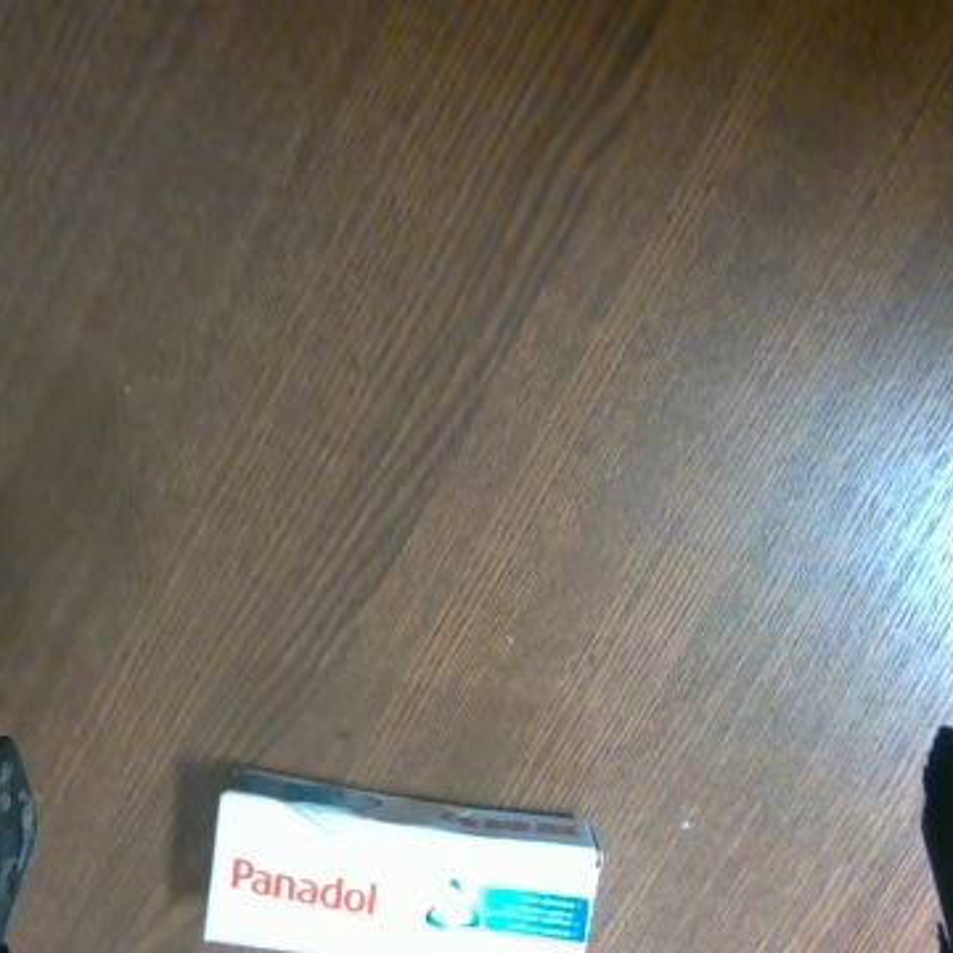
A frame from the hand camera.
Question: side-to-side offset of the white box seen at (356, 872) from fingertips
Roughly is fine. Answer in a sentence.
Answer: It comes to 29 millimeters left.

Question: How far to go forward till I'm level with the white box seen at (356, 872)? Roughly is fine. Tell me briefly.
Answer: Roughly 120 millimeters.

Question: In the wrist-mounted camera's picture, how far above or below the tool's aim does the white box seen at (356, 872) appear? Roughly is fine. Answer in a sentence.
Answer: Move 154 millimeters down.

